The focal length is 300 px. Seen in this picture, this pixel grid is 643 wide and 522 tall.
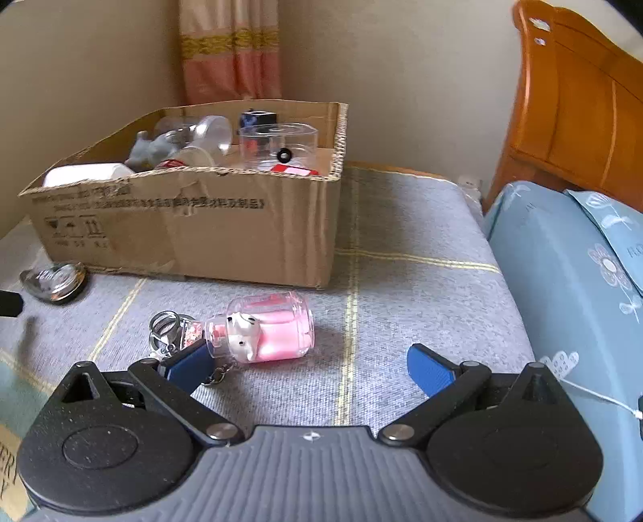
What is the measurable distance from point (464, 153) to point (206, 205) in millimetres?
951

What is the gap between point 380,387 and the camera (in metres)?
0.137

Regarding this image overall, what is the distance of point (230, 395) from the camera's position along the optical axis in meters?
0.132

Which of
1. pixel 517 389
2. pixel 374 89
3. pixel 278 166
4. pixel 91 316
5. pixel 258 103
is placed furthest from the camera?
pixel 374 89

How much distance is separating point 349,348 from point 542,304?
1.673ft

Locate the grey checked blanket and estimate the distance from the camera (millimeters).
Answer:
[402,281], 194 millimeters

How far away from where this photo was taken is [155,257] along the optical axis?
0.173 meters

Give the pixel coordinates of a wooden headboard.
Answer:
[579,105]

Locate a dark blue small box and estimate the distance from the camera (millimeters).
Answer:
(257, 119), 285 millimeters

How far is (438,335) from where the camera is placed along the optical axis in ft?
0.528

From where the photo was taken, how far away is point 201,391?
131 mm

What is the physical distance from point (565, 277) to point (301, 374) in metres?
0.517

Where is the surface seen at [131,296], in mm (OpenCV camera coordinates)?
(-120, 14, 174)

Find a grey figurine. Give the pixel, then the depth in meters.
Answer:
(151,151), 0.239 meters

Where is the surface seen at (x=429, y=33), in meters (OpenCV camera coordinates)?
(0.347, -0.706, 0.606)

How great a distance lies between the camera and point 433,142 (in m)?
0.836

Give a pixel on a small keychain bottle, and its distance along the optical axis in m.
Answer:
(267, 333), 0.119 m

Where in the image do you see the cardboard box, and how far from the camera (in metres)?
(189,237), 0.160 metres

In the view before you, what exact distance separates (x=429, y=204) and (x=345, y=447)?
10.56 inches

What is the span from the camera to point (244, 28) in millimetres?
465

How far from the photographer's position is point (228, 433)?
0.057m

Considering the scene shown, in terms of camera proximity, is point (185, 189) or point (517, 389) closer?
point (517, 389)

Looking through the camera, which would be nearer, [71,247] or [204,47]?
[71,247]
